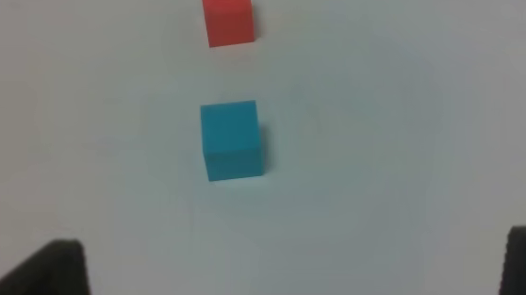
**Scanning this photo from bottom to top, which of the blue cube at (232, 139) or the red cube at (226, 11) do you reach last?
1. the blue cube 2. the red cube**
2

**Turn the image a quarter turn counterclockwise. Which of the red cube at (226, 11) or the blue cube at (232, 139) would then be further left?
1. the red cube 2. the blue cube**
1

